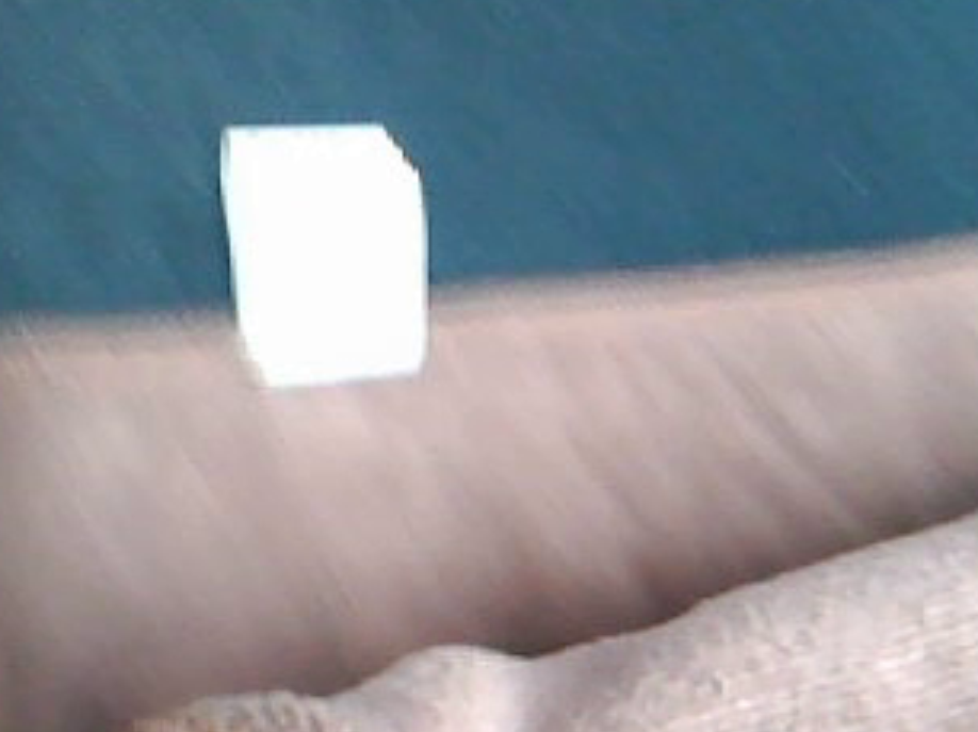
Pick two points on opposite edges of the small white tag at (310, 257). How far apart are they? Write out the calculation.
Actual size ≈ 3.4 cm
Opposite edges: (228, 257), (426, 257)
Apparent size = 426 - 228 = 198 px
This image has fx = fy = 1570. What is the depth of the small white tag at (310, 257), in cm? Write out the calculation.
Distance from the camera = focal length × actual size / apparent size = 1570 × 3.4 / 198 = 27.0 cm
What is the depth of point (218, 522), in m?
0.238
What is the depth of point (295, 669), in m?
0.235
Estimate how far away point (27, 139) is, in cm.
24.5
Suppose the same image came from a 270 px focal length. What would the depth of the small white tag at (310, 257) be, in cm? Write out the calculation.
Distance from the camera = focal length × actual size / apparent size = 270 × 3.4 / 198 = 4.6 cm
